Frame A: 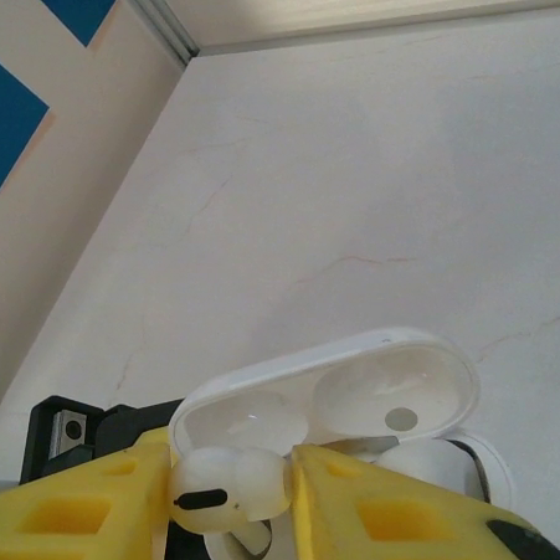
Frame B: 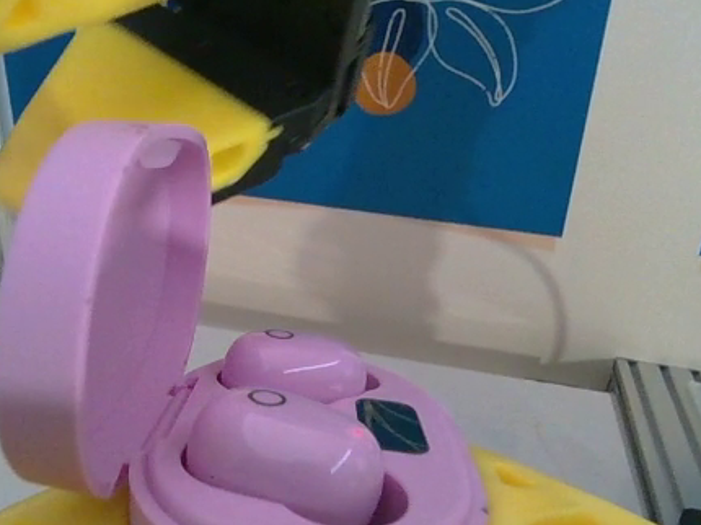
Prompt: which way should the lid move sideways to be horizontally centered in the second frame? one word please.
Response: Right.

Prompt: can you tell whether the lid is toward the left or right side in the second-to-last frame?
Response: Right.

